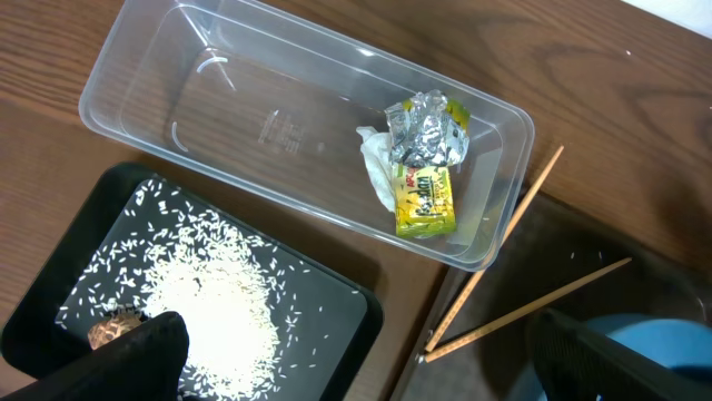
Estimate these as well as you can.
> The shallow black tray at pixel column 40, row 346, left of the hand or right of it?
left
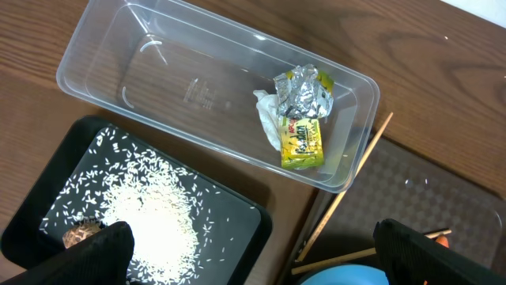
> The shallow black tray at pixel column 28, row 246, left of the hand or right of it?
left
